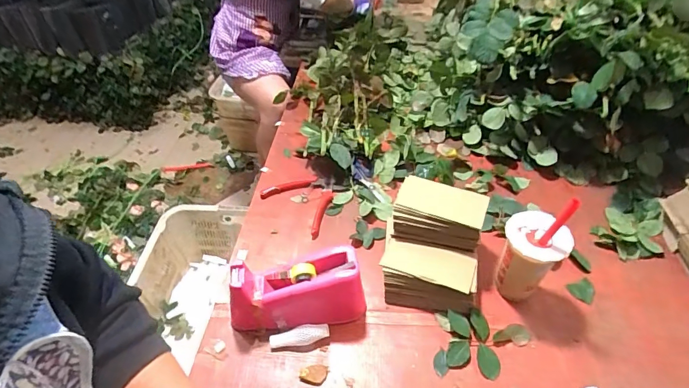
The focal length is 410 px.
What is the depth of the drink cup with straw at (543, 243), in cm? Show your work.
Opposite edges: (577, 198), (504, 298)
Physical span ~ 18.4 cm
Span in the image = sqrt((577 - 504)**2 + (298 - 198)**2) = 124 px
Distance from the camera = focal length * physical span / span in the image = 410 * 18.4 / 124 = 60.8 cm
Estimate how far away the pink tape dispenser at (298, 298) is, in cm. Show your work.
Opposite edges: (230, 302), (362, 283)
Physical span ~ 20.2 cm
Span in the image = sqrt((362 - 230)**2 + (302 - 283)**2) = 133 px
Distance from the camera = focal length * physical span / span in the image = 410 * 20.2 / 133 = 62.3 cm
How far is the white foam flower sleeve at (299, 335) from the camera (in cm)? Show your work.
Opposite edges: (269, 342), (329, 330)
Physical span ~ 9.2 cm
Span in the image = sqrt((329 - 269)**2 + (342 - 330)**2) = 61 px
Distance from the camera = focal length * physical span / span in the image = 410 * 9.2 / 61 = 61.8 cm
